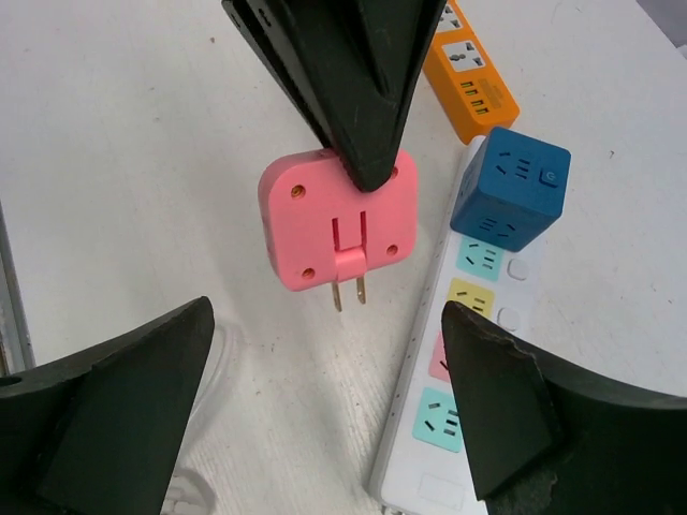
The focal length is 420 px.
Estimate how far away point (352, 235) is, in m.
0.173
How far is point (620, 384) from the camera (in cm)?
7.8
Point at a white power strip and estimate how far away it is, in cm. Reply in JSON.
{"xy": [421, 472], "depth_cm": 26.7}
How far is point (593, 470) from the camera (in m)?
0.061
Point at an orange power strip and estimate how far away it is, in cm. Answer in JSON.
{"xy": [478, 102], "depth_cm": 37.9}
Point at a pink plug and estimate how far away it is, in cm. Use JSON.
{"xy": [330, 231], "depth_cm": 16.7}
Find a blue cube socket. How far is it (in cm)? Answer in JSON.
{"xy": [511, 193], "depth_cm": 27.7}
